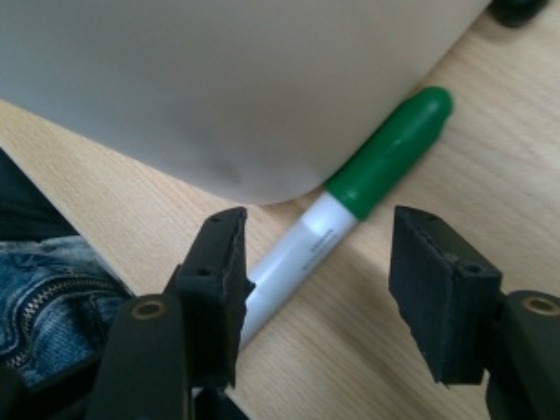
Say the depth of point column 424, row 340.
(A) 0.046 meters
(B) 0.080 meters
(B) 0.080 meters

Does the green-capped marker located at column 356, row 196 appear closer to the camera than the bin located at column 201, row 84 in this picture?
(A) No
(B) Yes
(A) No

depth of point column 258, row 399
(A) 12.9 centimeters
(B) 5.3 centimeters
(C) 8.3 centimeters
(A) 12.9 centimeters

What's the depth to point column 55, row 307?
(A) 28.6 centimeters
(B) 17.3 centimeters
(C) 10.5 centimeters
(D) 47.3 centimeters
(B) 17.3 centimeters

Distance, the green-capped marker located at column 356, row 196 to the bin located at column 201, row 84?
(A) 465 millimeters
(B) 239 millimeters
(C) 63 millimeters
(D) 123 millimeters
(C) 63 millimeters

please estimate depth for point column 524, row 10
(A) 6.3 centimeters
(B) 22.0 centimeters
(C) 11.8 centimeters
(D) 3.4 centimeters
(C) 11.8 centimeters

